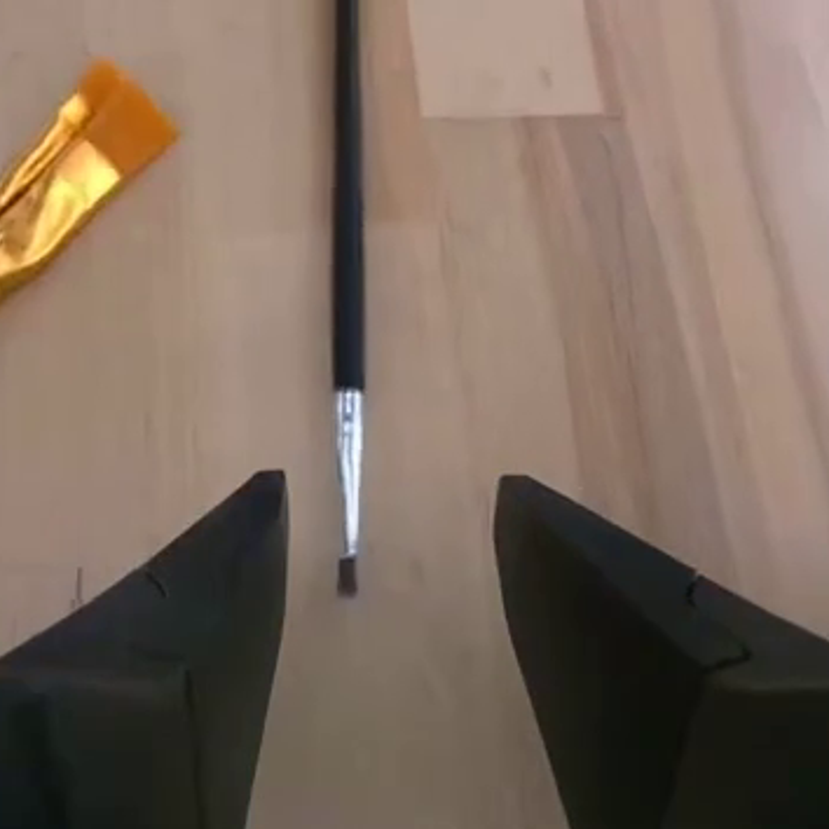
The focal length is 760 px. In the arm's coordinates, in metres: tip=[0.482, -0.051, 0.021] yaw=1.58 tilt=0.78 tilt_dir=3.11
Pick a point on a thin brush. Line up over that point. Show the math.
Thin brush: at (350, 223)
Going straight down, the gripper lands at: (388, 590)
Offset right in the image ≈ -0.007 m
Offset up in the image ≈ 0.070 m
Image right, in the arm's axes = (cos(yaw), sin(yaw)) = (cos(1.58), sin(1.58)) = (-0.009, 1.000)
Image up, in the arm's axes = (-sin(yaw), cos(yaw)) = (-1.000, -0.009)
Move = offset right · image right + offset up · image up = -0.007 · (-0.009, 1.000) + 0.070 · (-1.000, -0.009) = (-0.070, -0.008) m
Target = tip + move = (0.482, -0.051) + (-0.070, -0.008) = (0.412, -0.059) m
Distance to move = √((-0.070)² + (-0.008)²) = 0.070 m
Lined up to begin with (within 0.02 m)? 0.070 ≥ 0.02, so no
